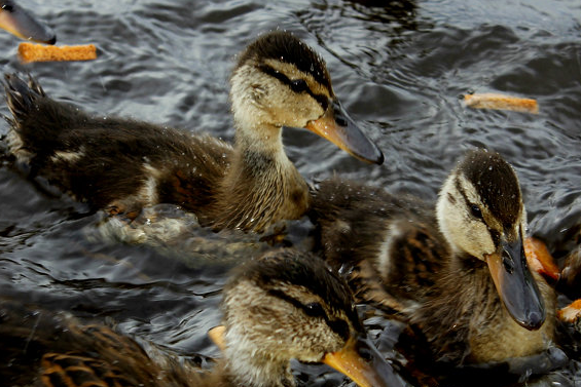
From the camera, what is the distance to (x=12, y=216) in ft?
15.2

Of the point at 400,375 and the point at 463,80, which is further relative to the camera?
the point at 463,80

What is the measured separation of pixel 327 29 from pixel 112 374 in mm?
3173

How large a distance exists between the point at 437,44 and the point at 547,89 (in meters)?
0.67

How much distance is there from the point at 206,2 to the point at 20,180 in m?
1.94

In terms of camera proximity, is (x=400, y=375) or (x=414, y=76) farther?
(x=414, y=76)

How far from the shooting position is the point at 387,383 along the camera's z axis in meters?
3.59

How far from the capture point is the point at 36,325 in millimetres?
3573

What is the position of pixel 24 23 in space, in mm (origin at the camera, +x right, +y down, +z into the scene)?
(-1314, -844, 5259)

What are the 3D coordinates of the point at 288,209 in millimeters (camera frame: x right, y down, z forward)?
(-11, 73, 4784)

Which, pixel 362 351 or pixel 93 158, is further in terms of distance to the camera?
pixel 93 158

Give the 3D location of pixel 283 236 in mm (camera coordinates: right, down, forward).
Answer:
(-33, 189, 4743)

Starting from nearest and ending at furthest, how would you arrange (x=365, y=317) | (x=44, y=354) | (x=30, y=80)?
1. (x=44, y=354)
2. (x=365, y=317)
3. (x=30, y=80)

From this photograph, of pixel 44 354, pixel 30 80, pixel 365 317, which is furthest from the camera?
pixel 30 80

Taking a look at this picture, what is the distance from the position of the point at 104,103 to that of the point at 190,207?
1086mm

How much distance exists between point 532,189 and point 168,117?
1.80 m

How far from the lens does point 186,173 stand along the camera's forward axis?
4.69 metres

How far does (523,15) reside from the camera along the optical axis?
6.32 meters

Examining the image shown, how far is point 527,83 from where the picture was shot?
5.77 metres

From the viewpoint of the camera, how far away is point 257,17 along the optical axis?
20.3ft

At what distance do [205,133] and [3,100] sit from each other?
1069 mm

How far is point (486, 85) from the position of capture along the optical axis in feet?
18.8

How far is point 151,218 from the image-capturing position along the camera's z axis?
460 cm
